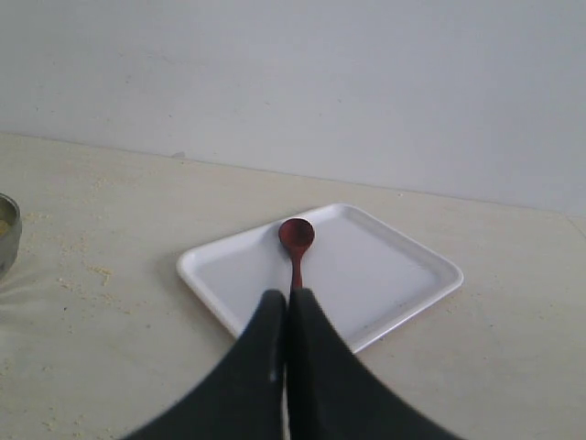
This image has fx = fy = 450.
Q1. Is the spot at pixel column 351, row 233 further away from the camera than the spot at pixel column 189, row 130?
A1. no

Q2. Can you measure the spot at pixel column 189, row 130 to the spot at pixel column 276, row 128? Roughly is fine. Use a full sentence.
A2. From the spot at pixel column 189, row 130 to the spot at pixel column 276, row 128 it is 0.13 meters.

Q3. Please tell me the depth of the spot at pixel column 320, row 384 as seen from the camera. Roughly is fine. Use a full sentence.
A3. Seen from the camera, the spot at pixel column 320, row 384 lies at a depth of 0.07 meters.

